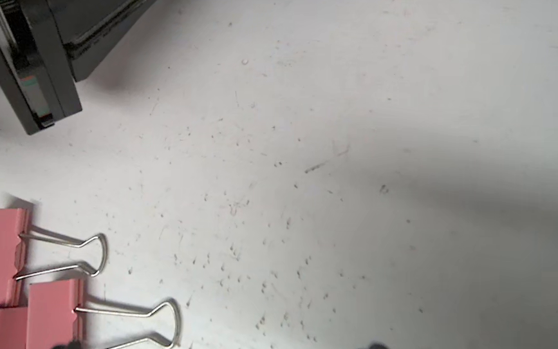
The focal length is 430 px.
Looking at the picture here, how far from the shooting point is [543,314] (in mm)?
188

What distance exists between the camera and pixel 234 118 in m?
0.23

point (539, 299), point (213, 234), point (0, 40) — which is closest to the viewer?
point (0, 40)

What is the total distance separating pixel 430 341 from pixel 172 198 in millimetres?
131

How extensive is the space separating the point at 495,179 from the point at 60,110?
0.19 m

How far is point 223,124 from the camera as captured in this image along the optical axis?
0.23m

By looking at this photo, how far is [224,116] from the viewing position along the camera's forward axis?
23.1 cm

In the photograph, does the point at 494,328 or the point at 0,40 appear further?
the point at 494,328

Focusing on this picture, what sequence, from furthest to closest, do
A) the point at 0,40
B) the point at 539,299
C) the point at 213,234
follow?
the point at 213,234
the point at 539,299
the point at 0,40

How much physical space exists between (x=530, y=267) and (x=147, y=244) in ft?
0.56

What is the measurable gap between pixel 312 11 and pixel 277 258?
120 mm

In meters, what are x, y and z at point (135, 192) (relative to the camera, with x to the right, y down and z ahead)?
(-0.081, 0.009, 0.235)

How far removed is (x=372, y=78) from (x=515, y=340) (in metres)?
0.11

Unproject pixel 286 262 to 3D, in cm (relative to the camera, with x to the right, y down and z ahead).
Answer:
(0.1, 3.7, 21.1)

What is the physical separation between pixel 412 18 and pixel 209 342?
0.576 feet

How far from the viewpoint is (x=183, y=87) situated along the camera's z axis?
0.24 m

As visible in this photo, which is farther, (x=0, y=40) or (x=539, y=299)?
(x=539, y=299)

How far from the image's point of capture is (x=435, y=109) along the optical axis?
0.21m

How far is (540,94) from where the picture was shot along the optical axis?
0.659ft

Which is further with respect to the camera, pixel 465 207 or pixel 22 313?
pixel 22 313

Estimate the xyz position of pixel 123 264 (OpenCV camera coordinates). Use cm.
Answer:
(-8.5, 4.5, 22.9)

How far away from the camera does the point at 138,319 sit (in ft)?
0.73

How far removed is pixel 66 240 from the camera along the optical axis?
0.24 m
